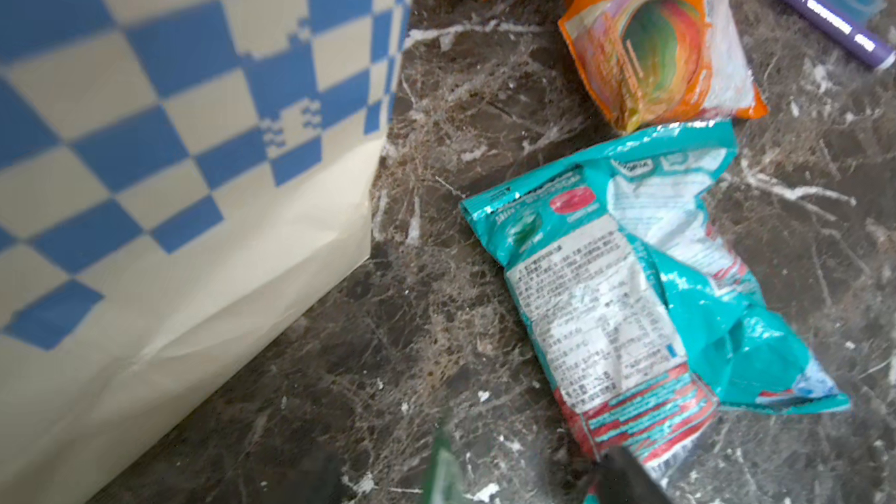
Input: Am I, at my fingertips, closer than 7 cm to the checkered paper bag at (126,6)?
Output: No.
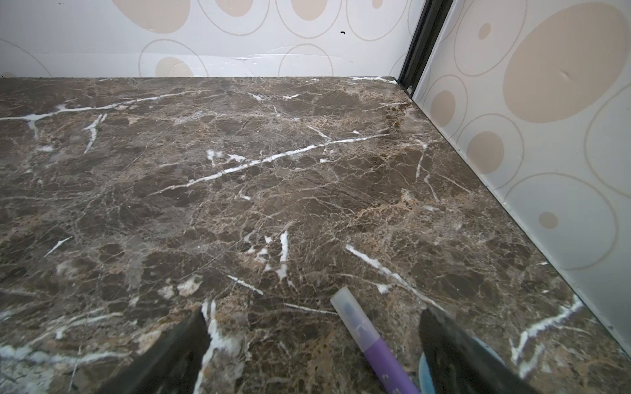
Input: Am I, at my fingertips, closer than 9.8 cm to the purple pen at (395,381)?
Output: Yes.
